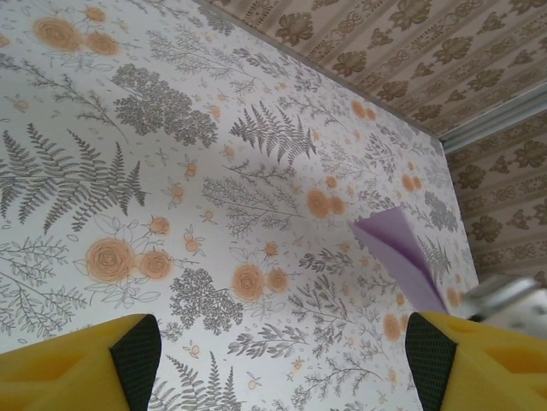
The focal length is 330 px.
Input: Find the distance between point column 170, row 53 and the camera.
Output: 0.417 m
Input: Does point column 288, row 307 sit beyond the 0.5 m mark from the camera?
Output: No
Input: For my depth test, please say which of point column 148, row 74 and point column 42, row 251 is the farther object.
Output: Point column 148, row 74
